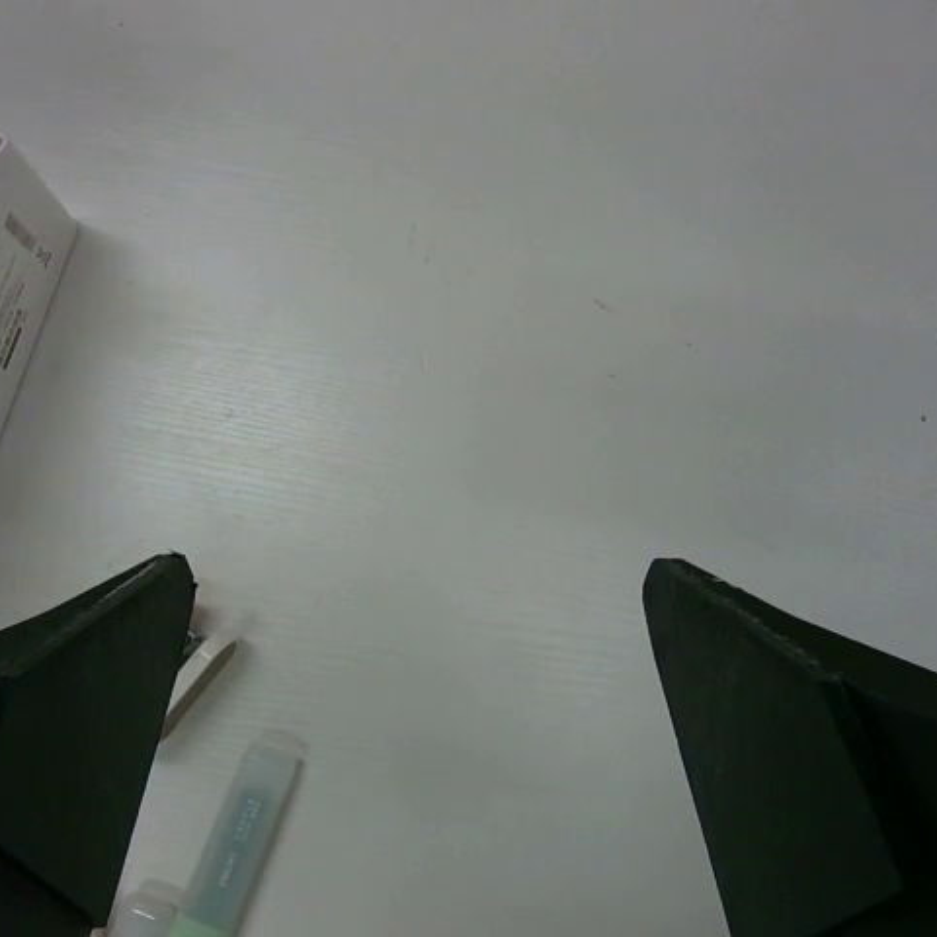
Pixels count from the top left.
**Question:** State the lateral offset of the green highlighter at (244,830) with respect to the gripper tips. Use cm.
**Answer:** 7.1 centimetres left.

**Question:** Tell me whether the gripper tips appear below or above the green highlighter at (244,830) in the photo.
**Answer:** In the photo, the gripper tips are above the green highlighter at (244,830).

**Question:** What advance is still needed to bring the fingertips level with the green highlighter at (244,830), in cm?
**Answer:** Around 1.3 centimetres to go.

